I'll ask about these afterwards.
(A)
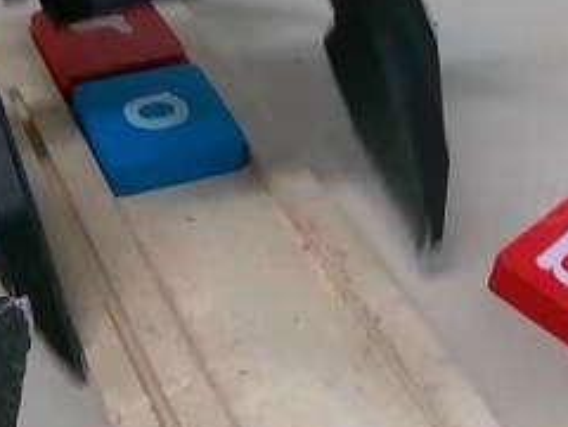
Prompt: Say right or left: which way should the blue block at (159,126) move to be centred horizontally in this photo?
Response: right

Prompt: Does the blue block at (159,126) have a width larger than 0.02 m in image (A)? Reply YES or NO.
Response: YES

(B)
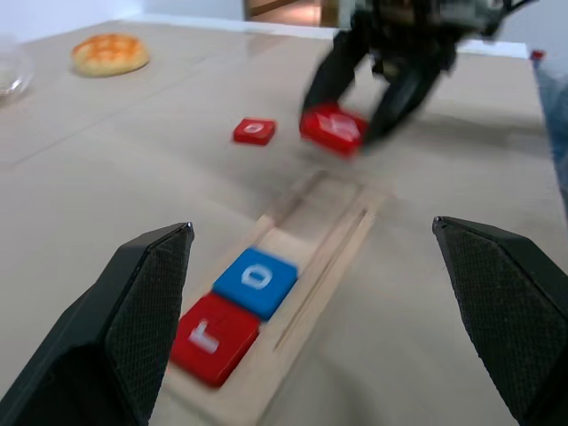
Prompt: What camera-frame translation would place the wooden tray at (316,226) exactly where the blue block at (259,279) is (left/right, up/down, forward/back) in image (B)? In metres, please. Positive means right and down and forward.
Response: (-0.031, 0.024, -0.041)

